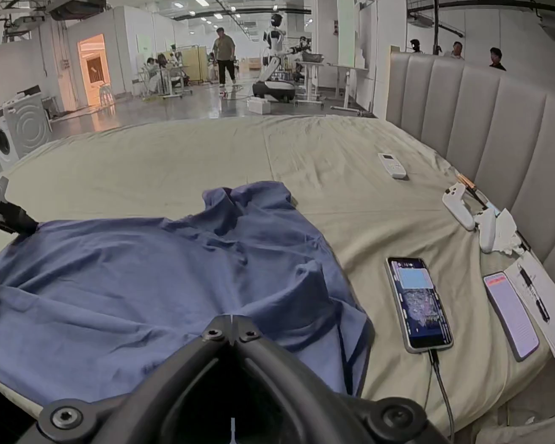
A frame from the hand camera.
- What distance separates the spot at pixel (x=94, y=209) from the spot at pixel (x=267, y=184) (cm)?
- Around 37.1 centimetres.
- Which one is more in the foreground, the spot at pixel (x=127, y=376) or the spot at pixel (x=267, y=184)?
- Going with the spot at pixel (x=127, y=376).
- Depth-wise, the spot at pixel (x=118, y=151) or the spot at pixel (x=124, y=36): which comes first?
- The spot at pixel (x=118, y=151) is nearer.
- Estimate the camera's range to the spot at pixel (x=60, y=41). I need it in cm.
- Roughly 357.3 centimetres.
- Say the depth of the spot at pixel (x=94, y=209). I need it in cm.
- 40.1 centimetres.
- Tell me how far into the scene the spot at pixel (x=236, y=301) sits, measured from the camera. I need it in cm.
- Close to 27.2 centimetres.
